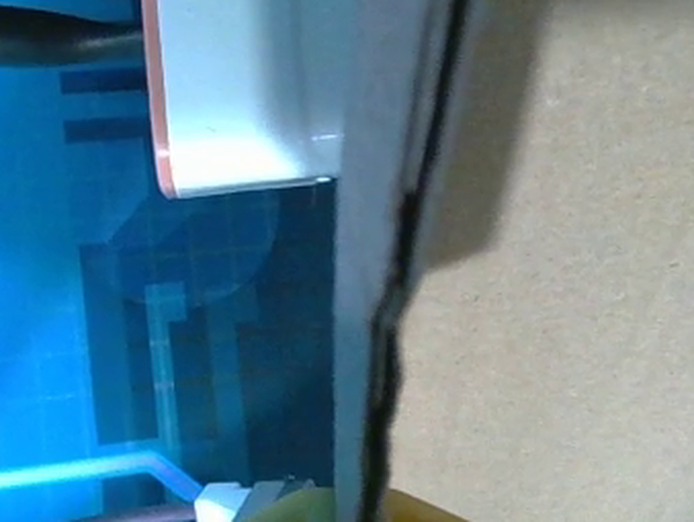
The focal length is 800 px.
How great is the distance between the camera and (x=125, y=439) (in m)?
0.70

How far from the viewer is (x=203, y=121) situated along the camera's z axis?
0.886ft

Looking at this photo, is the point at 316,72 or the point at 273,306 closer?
the point at 316,72

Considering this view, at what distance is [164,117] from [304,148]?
4.9 centimetres

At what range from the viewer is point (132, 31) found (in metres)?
0.31

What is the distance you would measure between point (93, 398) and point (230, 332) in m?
0.13

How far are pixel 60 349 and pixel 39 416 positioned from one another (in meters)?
0.06

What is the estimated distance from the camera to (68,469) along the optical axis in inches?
27.15

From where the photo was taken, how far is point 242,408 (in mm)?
716

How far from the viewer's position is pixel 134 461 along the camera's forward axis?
69.9 centimetres

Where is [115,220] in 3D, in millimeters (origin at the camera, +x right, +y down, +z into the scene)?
(-202, -36, 698)

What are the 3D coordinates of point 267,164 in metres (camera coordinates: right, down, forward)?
(-0.029, -0.035, 0.286)

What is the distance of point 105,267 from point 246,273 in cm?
12.3

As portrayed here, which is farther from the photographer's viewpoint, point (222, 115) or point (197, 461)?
point (197, 461)

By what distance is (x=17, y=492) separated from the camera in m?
0.68

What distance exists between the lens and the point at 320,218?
0.73 meters

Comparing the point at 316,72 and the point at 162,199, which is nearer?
the point at 316,72

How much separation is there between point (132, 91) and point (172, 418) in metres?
0.29

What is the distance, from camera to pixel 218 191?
29.9 cm

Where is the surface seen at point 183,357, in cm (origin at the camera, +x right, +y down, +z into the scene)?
(-14.4, 8.4, 70.7)

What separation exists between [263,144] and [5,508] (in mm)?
541
